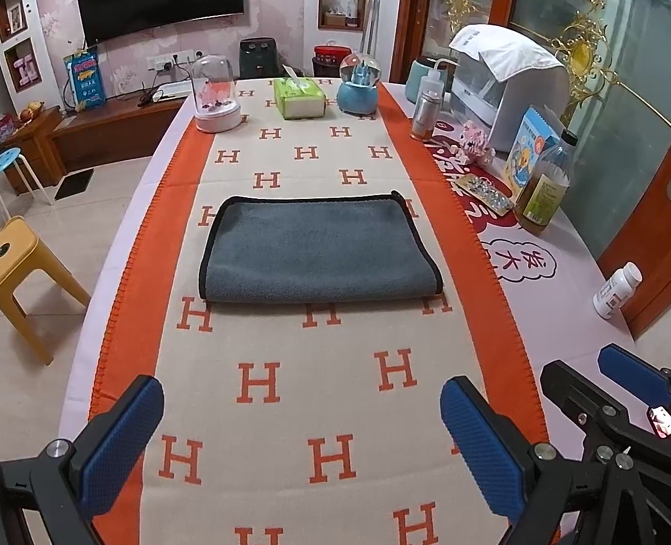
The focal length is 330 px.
How far away does point (293, 125) sit from the point where this was shot (m)?
Answer: 0.684 m.
What's the depth to point (267, 242) (m)?
Answer: 0.438 m.
is point (445, 234) closer than 0.3 m to the camera
(yes/no)
Answer: No.
the depth at point (53, 105) (m)?
Answer: 1.528 m.
